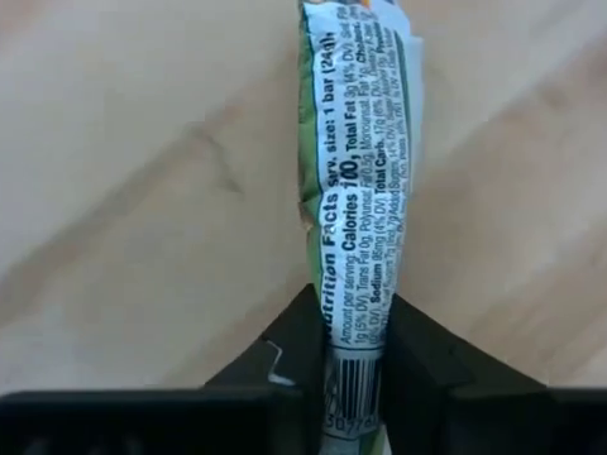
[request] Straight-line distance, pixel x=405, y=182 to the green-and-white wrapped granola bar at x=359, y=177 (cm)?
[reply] 1.0cm
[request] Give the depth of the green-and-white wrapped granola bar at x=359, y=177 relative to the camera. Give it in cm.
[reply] 8.1cm
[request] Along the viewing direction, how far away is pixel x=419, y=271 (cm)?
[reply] 11.4cm
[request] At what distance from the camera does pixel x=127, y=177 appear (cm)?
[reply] 10.4cm
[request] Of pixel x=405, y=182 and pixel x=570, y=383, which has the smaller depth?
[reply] pixel x=405, y=182
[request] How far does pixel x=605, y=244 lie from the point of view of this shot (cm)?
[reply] 12.0cm
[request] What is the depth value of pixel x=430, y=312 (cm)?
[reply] 11.5cm
